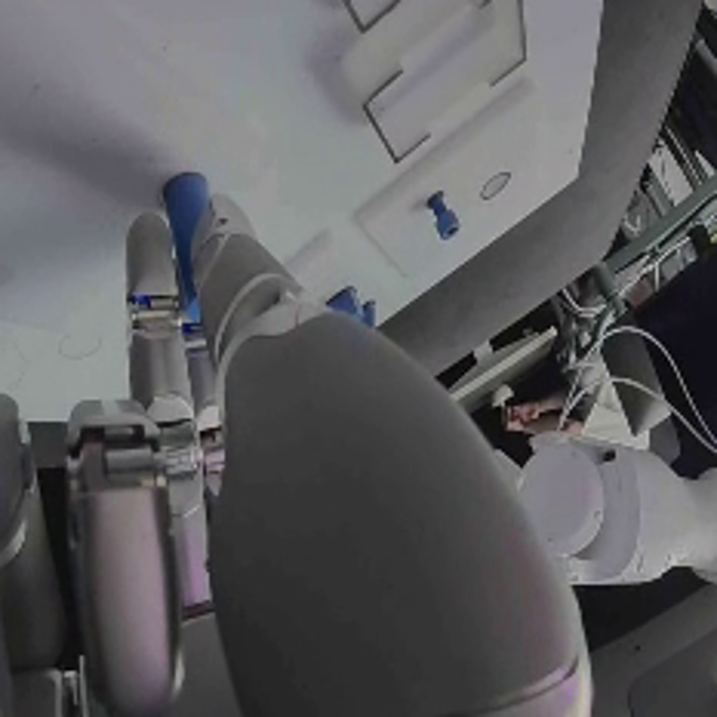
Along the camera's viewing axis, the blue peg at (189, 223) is 12.2 centimeters out.
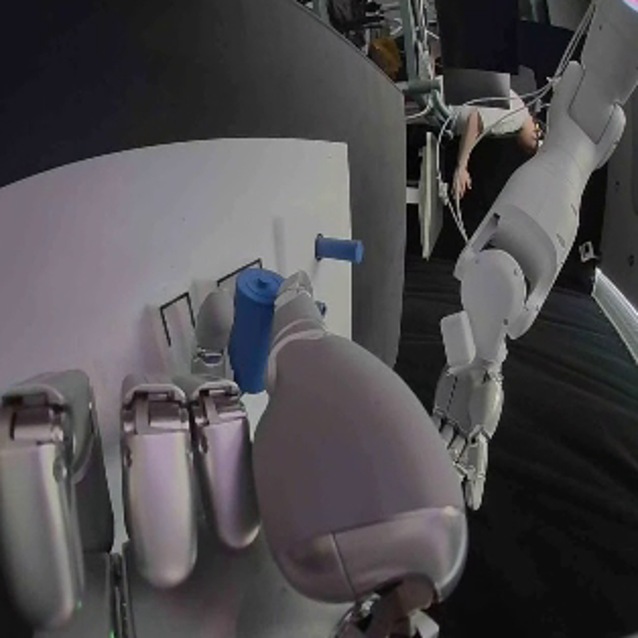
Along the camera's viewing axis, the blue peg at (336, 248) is 25.3 centimeters out.
